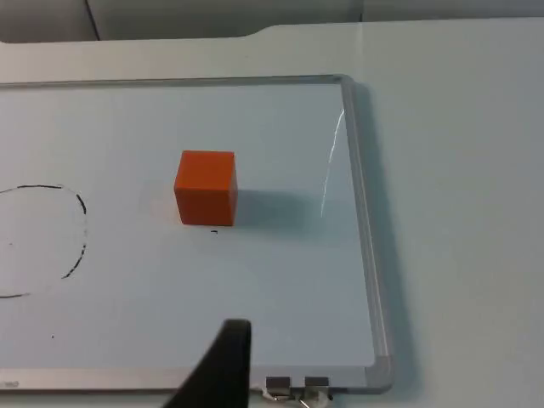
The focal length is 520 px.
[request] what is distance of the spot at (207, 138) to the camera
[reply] About 57.0 cm.
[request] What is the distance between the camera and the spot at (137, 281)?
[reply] About 45.0 cm.
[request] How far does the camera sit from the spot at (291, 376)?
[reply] About 39.1 cm.
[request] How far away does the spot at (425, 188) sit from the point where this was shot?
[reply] About 51.8 cm.
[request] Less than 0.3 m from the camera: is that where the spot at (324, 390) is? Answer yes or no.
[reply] No.
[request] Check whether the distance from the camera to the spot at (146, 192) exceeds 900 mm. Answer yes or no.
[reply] No.
